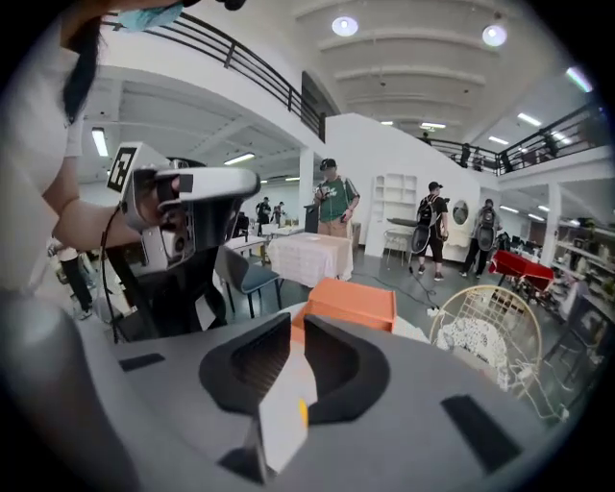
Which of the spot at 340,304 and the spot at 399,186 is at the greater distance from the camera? Of the spot at 340,304 and the spot at 399,186, the one sitting further away is the spot at 399,186.
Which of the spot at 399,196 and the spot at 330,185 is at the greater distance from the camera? Of the spot at 399,196 and the spot at 330,185, the one sitting further away is the spot at 399,196.
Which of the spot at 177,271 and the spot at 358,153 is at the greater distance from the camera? Of the spot at 177,271 and the spot at 358,153, the one sitting further away is the spot at 358,153.
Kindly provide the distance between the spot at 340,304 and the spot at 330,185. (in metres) Going straight from the spot at 340,304 to the spot at 330,185 covers 1.77 m.
